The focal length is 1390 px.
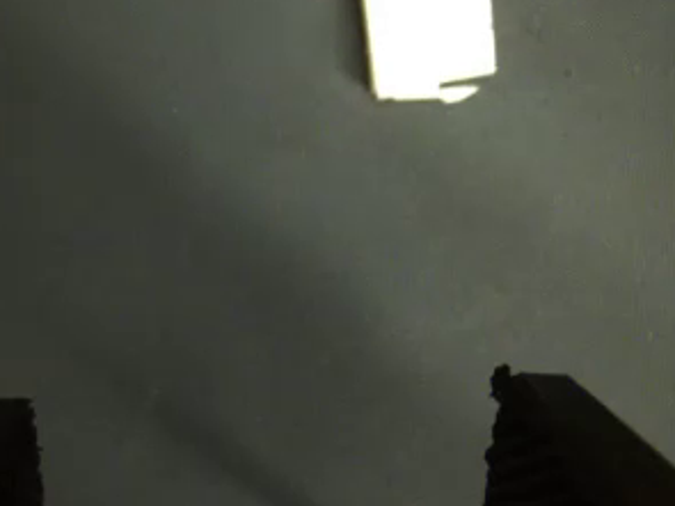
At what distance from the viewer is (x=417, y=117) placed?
0.27 meters

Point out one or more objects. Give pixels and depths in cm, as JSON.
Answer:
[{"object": "terminal", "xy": [429, 28], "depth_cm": 25.7}]

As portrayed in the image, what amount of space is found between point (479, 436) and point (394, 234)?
0.05 m

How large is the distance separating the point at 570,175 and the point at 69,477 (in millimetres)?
116

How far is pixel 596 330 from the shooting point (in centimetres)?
28.4

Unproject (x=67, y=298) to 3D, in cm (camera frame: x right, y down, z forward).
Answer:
(-5.2, 0.9, 26.6)

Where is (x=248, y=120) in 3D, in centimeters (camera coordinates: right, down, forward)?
(-1.7, -2.5, 26.2)

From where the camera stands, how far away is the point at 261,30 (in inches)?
10.17

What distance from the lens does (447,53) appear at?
26.0 centimetres

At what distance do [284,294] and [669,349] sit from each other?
0.262 ft

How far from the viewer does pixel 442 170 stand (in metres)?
0.27

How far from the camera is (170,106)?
10.22 inches

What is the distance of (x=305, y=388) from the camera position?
0.915ft

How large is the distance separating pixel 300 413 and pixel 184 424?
2.4 cm

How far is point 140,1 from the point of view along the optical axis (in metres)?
0.25
